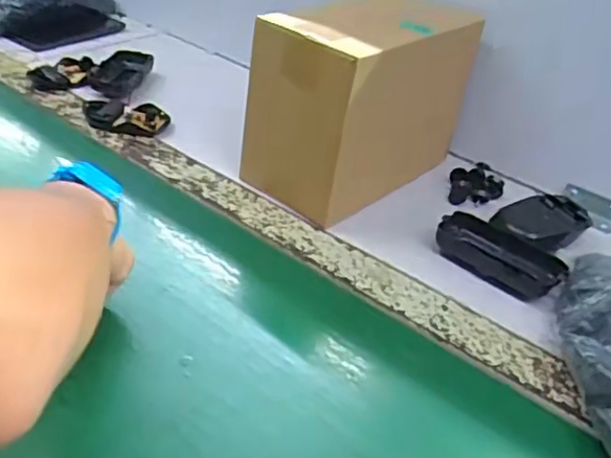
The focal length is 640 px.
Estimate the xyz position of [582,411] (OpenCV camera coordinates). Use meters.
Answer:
(0.188, 0.124, 0.444)

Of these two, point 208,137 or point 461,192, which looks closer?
point 461,192

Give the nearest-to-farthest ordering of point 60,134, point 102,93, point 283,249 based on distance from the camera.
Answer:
point 283,249, point 60,134, point 102,93

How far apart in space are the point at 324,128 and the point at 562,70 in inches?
26.67

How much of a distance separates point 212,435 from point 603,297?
0.306 meters

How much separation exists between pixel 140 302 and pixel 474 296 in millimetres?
277

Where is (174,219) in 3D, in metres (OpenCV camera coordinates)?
(-0.119, -0.009, 0.572)

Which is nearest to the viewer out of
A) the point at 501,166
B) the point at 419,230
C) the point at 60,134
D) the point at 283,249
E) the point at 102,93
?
the point at 283,249

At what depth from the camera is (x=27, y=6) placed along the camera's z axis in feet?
2.954

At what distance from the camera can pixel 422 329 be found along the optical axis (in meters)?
0.493

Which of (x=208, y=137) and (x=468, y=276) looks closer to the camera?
(x=468, y=276)

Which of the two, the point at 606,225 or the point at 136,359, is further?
the point at 606,225

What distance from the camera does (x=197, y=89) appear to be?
2.840 ft

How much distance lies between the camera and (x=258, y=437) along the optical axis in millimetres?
400

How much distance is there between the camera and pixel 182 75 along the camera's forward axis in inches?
34.88

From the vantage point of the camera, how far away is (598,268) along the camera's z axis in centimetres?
52.9

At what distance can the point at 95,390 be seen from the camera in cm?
42.5

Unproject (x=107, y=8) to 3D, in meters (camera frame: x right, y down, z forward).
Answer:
(-0.318, -0.353, 1.010)

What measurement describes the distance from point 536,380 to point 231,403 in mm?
219

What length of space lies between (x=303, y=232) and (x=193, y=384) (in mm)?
195

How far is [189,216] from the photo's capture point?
1.892ft

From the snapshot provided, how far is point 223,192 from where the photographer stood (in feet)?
2.033

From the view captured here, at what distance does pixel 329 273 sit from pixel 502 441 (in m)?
0.191
